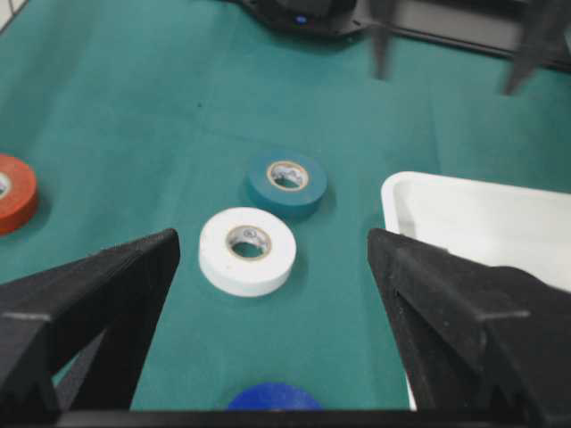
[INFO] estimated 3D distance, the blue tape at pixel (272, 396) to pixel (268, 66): 0.387 metres
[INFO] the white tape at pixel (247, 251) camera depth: 0.458 metres
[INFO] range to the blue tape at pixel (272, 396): 0.368 metres
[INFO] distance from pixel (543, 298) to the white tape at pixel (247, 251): 0.370 metres
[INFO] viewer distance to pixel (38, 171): 0.479 metres
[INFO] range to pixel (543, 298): 0.095 metres
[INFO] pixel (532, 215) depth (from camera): 0.516 metres
